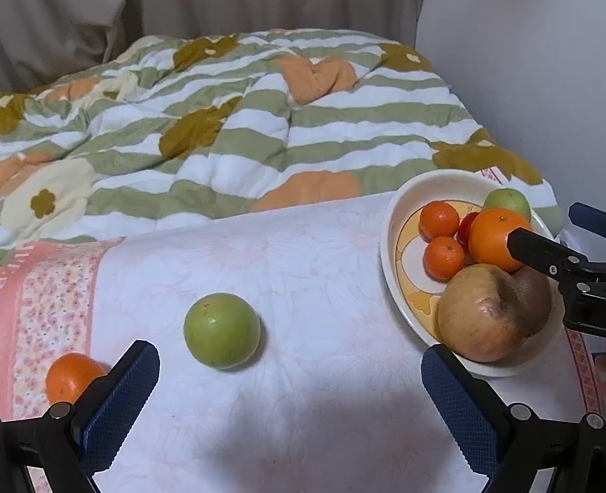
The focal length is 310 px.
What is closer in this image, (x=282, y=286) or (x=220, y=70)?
(x=282, y=286)

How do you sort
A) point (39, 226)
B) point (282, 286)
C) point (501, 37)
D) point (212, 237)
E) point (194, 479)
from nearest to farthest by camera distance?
point (194, 479), point (282, 286), point (212, 237), point (39, 226), point (501, 37)

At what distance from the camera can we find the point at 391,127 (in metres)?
0.644

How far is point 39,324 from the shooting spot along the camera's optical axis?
0.221 m

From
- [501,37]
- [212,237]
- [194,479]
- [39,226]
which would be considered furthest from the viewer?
[501,37]

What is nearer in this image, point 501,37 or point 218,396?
point 218,396

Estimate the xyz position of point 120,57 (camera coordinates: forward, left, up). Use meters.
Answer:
(0.840, 0.652, 0.695)

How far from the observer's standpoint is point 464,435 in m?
0.070

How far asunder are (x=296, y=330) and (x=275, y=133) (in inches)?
18.37

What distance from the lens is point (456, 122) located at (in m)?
0.656

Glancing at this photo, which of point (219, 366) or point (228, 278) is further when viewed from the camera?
point (228, 278)

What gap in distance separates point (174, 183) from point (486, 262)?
474 mm

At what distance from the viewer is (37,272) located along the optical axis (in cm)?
24.8

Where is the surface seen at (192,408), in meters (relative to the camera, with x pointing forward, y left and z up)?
(0.199, 0.081, -0.120)

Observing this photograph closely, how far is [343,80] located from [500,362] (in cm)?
74.5

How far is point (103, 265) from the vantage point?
10.12 inches

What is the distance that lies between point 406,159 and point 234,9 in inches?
39.25

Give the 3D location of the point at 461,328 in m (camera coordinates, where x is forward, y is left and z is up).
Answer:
(0.184, -0.106, -0.053)

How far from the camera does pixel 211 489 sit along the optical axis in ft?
0.547

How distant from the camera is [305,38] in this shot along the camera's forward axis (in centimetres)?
91.3

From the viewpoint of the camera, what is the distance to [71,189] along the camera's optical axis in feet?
1.753

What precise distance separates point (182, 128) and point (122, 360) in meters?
0.627

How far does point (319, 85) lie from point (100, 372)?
0.745 metres
